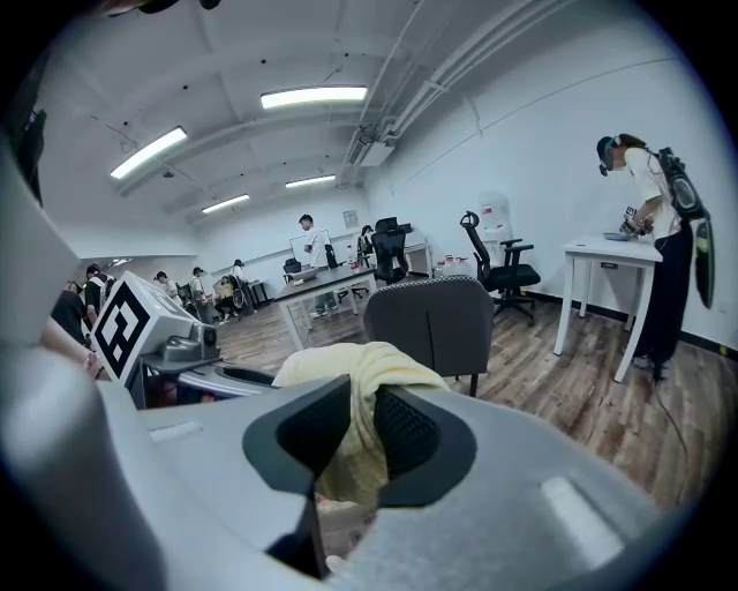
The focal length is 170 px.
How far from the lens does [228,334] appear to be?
113.89 inches

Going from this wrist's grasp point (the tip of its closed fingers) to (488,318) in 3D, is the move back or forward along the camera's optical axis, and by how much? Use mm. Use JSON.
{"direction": "forward", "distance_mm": 324}

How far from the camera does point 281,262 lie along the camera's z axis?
15.505ft

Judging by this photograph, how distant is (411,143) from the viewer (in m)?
2.639

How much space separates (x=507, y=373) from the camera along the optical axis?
880mm

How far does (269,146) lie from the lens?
2.518 meters

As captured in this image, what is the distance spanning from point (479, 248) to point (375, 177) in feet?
13.318

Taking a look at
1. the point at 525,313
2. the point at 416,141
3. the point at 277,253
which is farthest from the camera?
the point at 277,253

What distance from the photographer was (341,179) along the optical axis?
4.496 metres

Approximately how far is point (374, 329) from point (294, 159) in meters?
4.520

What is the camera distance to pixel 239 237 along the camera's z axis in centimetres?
421.9

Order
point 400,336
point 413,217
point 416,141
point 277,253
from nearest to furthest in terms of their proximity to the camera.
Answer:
point 400,336 → point 416,141 → point 413,217 → point 277,253

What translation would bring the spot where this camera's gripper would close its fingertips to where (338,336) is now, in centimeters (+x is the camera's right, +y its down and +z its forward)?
(-31.9, 46.2, 189.3)

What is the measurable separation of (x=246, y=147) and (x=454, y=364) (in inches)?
166.85

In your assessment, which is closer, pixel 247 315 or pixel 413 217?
pixel 413 217

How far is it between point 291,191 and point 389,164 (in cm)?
277.7

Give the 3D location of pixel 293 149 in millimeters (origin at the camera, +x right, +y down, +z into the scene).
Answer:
(-1524, -3004, 2895)

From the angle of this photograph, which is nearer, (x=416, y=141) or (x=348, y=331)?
(x=348, y=331)

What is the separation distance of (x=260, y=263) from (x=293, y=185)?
7.883 feet

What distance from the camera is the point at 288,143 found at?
2657 millimetres

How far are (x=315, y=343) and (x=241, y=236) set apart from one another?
4.338 m

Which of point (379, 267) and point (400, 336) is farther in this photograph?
point (379, 267)

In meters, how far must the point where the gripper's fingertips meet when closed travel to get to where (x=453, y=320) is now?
0.407

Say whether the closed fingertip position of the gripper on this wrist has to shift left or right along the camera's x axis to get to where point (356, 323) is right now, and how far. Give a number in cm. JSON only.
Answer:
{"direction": "left", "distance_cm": 11.3}

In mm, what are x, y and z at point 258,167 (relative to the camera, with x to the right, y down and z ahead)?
(-2420, -2815, 3072)

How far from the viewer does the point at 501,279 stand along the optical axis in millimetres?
1309

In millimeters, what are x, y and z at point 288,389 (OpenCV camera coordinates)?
(-39, 48, 77)
